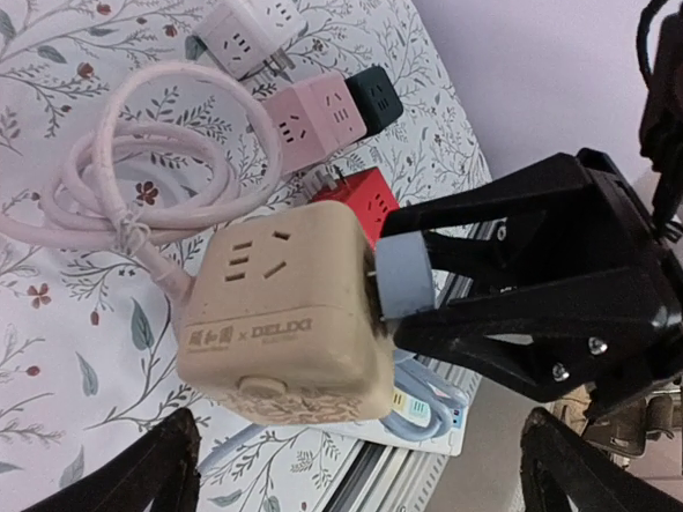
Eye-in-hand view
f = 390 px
sideways and vertical correction to aim the gripper at the beige socket cube? Reply in plain English. -> Move 1.9 cm left and 2.3 cm up to align with the beige socket cube.
In gripper-forward terms, how far away is the beige socket cube from the tips? Reply in plain English. -> Looks like 1.2 cm.
